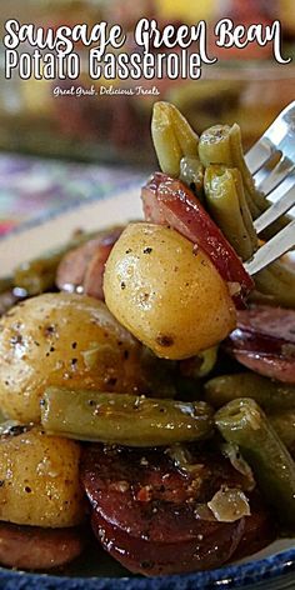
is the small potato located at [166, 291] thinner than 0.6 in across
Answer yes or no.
No.
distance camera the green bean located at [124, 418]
12 in.
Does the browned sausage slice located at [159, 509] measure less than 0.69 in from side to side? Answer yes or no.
No.
